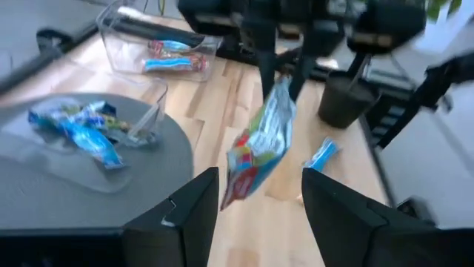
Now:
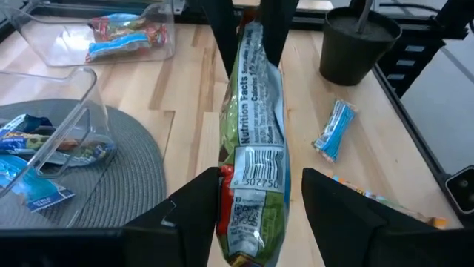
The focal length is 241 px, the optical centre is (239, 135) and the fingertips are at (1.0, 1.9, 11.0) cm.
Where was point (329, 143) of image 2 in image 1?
[315, 165]
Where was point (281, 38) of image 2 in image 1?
[299, 85]
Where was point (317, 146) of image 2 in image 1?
[306, 165]
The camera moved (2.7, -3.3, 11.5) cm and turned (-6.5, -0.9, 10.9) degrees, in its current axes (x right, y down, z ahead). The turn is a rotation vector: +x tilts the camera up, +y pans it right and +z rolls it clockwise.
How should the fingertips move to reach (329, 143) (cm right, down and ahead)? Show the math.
Match in image 1: (315, 165)
Lens distortion: small
Without the rotation = (315, 165) rotated by (6.5, 0.9, -10.9) degrees = (321, 123)
Parallax in y = 123 − 143 = -20 px
Pixels from centre = 123 − 135 = -12 px
Depth = (focal length × move down − pixels from centre × move ahead) / parallax = (241 × (-3.3) − (-12) × 11.5) / (-20) = (-795.3 − (-138)) / (-20) = -657.3 / (-20) = 32.9 cm
Right of the camera = (x − centre x) × depth / focal length = (329 − 239) × 32.9 / 241 = 12.3 cm
Down from the camera = (y − centre y) × depth / focal length = (143 − 135) × 32.9 / 241 = 1.1 cm
Offset = (right, down, depth) − fingertips = (12.3, 1.1, 32.9) − (1.0, 1.9, 11.0) = (11.3, -0.8, 21.9) cm
Between the fingers? no
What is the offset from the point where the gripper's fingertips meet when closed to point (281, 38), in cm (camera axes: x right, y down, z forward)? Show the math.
Match in image 1: (299, 85)
Lens distortion: small, but the parallax is too slight for a reliable depth
Estimated depth ≈ 11.5 cm
Right of the camera = (x − centre x) × depth / focal length = (281 − 239) × 11.5 / 241 = 2.0 cm
Down from the camera = (y − centre y) × depth / focal length = (38 − 135) × 11.5 / 241 = -4.6 cm
Offset = (right, down, depth) − fingertips = (2.0, -4.6, 11.5) − (1.0, 1.9, 11.0) = (1.0, -6.5, 0.5) cm
Between the fingers? no
